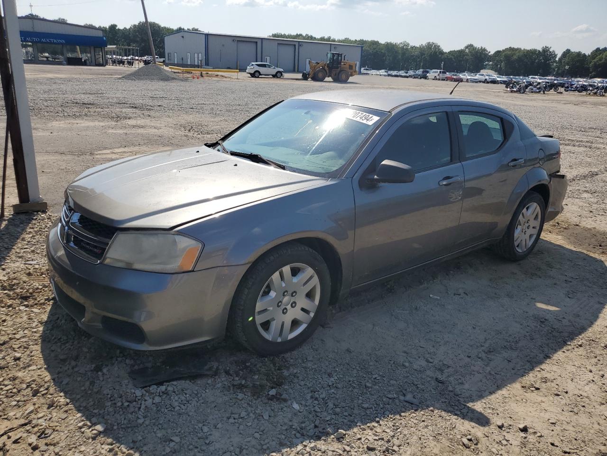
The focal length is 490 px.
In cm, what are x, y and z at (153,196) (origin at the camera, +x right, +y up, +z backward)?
(-94, 20, -309)

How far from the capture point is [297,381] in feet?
10.1

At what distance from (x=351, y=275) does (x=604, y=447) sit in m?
1.80

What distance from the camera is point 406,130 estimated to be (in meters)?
3.92

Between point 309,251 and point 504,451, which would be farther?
point 309,251

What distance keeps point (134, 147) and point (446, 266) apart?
7464 millimetres

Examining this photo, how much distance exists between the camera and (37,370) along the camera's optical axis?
299 centimetres

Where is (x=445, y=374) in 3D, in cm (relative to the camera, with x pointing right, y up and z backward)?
(94, -97, -325)

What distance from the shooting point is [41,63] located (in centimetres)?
6419

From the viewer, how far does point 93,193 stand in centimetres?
326

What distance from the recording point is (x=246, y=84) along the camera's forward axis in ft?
118

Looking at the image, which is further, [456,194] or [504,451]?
[456,194]

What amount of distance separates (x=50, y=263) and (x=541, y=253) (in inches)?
196

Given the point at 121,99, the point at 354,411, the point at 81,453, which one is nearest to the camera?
the point at 81,453

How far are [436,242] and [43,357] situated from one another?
3.05 metres

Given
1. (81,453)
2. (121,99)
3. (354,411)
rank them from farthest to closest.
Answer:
(121,99)
(354,411)
(81,453)

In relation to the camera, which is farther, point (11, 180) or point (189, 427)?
point (11, 180)

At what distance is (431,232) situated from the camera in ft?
13.3

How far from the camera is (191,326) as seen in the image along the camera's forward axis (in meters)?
2.84

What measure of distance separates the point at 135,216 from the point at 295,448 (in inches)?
61.7

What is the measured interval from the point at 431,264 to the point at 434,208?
1.81 feet

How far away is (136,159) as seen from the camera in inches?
159

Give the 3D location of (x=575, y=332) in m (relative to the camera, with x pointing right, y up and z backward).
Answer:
(2.17, -0.83, -3.90)
